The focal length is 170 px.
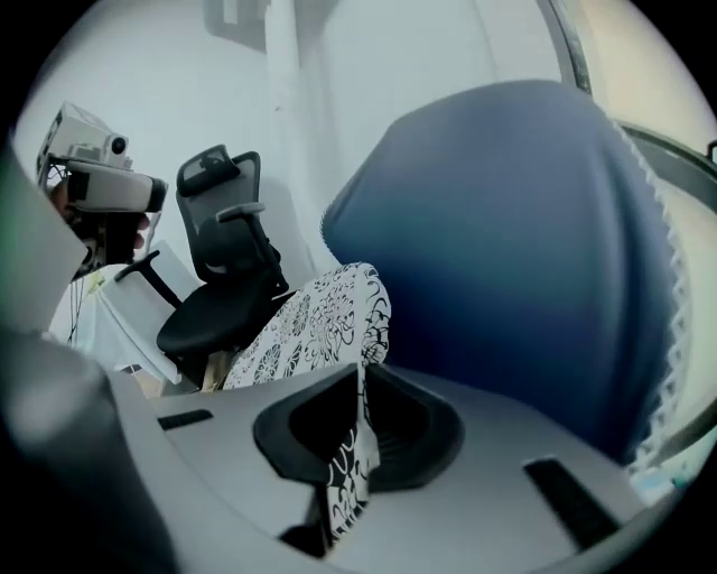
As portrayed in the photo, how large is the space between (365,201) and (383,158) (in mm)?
71

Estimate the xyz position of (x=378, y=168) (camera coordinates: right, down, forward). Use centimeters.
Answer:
(2.6, -17.5, 22.8)

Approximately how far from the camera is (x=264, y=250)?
55.0 centimetres

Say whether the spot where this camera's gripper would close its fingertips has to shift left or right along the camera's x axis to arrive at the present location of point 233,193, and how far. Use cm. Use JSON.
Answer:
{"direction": "left", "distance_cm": 61.3}

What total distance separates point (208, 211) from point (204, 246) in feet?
0.582

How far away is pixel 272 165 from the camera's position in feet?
2.666

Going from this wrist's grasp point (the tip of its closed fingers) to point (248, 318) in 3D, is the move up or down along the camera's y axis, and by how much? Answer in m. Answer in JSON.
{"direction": "down", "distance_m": 0.065}

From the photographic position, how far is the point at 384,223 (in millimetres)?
229

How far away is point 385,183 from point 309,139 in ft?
1.592

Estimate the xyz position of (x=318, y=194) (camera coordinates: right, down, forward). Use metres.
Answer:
(-0.160, -0.338, 0.591)

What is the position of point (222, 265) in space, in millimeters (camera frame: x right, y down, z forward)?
(-724, -95, 737)

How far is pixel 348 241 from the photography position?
1.005ft

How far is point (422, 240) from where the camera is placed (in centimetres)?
18.7

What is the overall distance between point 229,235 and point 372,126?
0.787 m

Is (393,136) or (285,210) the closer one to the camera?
(393,136)

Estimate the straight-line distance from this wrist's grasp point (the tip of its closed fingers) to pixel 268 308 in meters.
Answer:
0.599

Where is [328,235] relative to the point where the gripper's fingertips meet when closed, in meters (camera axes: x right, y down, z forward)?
(-0.061, -0.154, 0.243)

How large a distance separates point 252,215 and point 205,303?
45.6 centimetres

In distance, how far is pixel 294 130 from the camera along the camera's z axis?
0.434m

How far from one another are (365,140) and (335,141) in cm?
24.3

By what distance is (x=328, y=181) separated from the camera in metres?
0.701

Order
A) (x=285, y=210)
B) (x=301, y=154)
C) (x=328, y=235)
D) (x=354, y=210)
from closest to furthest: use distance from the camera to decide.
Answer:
(x=354, y=210)
(x=328, y=235)
(x=301, y=154)
(x=285, y=210)

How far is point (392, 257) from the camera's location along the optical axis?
0.748ft

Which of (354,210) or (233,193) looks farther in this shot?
(233,193)

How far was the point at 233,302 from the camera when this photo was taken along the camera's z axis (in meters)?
0.562

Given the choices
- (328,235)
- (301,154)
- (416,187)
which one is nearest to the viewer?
(416,187)
